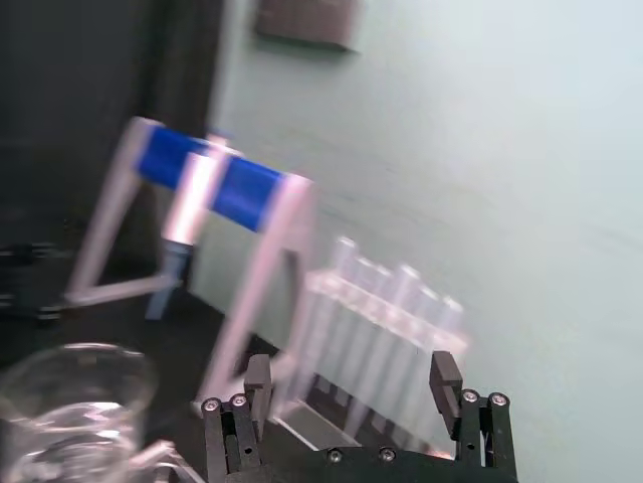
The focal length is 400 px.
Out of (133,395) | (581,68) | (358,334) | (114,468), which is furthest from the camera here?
(358,334)

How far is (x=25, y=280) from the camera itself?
1.929 feet

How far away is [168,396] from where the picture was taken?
463mm

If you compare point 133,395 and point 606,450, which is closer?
point 133,395

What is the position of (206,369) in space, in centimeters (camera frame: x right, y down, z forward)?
(-15.1, 16.8, 52.2)

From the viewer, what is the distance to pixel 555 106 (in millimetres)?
618

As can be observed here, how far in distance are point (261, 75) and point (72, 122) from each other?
0.406 m

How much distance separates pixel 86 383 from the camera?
32.4cm

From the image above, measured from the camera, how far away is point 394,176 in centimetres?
76.8

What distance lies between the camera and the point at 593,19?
1.919 feet

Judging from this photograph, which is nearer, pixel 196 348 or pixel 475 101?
pixel 196 348

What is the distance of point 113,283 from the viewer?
645 mm

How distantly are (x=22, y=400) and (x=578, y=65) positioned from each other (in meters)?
0.782

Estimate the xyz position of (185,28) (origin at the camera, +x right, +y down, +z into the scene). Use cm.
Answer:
(-29.8, -47.0, 86.3)

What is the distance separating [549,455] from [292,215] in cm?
63.4

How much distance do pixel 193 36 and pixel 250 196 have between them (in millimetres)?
633

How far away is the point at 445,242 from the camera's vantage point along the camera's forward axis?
72.8cm

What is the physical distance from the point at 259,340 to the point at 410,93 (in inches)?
20.43

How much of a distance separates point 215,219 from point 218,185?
58.8cm

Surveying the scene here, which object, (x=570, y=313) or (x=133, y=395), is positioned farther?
(x=570, y=313)

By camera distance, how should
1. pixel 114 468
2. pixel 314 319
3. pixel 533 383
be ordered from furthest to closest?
pixel 533 383
pixel 314 319
pixel 114 468

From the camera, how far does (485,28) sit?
2.173 ft

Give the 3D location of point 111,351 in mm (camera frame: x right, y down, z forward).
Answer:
(-174, 91, 326)
